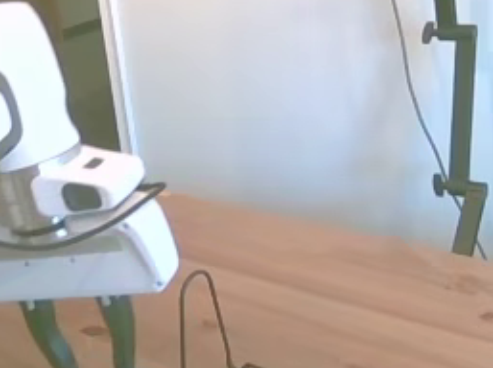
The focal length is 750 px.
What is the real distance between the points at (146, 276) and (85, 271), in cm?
5.5
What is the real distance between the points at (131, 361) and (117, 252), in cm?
11.7
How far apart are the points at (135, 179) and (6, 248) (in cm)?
13.5
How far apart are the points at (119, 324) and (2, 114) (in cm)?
21.3
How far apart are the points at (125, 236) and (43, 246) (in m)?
0.08
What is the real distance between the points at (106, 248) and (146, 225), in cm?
4.2
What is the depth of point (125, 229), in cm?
58.4
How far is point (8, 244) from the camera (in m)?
0.64
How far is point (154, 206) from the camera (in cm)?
60.8
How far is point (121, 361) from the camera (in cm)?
63.6
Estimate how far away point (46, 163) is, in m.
0.59
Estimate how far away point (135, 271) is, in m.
0.60
